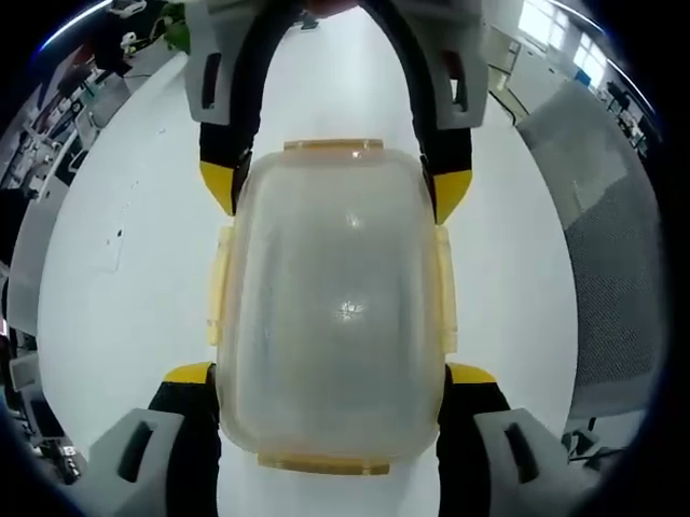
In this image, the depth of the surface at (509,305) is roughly 15.9 centimetres.
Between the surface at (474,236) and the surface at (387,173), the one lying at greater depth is the surface at (474,236).
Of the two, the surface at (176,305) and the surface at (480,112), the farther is the surface at (176,305).
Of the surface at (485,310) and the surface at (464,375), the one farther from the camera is the surface at (485,310).
